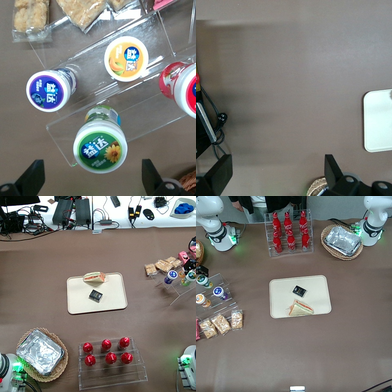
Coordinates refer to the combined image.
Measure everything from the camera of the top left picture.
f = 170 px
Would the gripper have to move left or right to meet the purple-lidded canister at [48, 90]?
Left.
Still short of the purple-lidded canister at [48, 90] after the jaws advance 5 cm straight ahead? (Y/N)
Y
